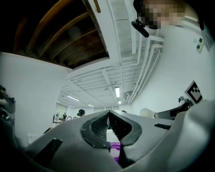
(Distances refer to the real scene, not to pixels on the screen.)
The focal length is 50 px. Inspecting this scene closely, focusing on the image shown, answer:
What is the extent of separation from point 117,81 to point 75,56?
1915mm

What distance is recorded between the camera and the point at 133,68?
1.723 meters

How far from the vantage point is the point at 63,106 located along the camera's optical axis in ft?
13.508

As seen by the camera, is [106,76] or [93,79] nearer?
[106,76]

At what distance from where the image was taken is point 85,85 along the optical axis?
2.533 metres

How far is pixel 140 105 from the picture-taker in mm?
2873

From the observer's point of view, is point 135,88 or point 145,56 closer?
point 145,56

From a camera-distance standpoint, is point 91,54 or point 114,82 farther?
point 114,82

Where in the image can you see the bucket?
(115, 152)

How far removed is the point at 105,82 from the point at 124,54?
1493 millimetres

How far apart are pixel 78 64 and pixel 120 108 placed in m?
4.887

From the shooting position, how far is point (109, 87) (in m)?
2.296

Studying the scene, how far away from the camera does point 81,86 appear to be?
259.2 cm

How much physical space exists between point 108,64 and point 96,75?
0.820 meters

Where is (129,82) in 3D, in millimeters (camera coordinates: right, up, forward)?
(1112, 144, 2464)

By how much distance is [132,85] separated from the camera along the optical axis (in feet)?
8.978

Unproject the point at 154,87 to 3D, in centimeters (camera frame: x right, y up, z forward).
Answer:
(168.7, -9.4, 146.6)

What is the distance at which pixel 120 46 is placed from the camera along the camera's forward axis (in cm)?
109.6
